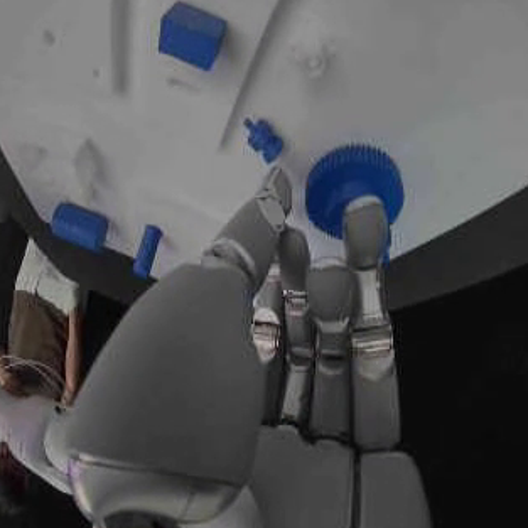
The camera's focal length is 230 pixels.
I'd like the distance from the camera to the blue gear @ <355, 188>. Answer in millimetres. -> Around 107mm
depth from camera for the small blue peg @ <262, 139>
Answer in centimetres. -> Around 10.5cm
